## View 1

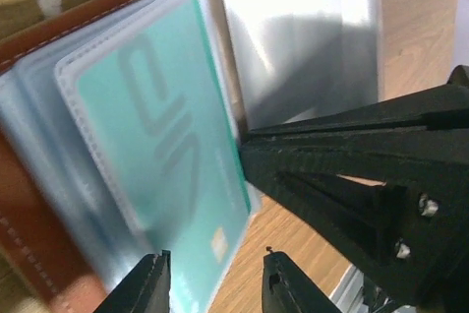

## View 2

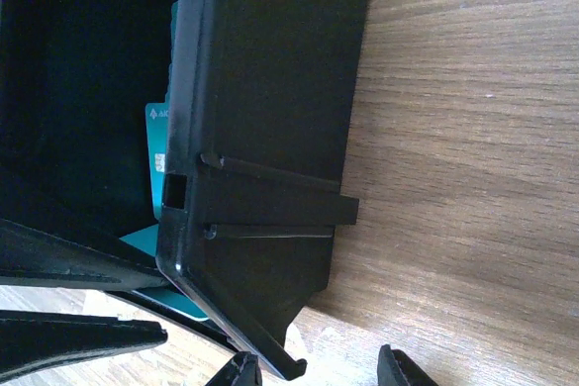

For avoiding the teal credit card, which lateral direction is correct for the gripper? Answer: Right
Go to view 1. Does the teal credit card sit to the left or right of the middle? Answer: Left
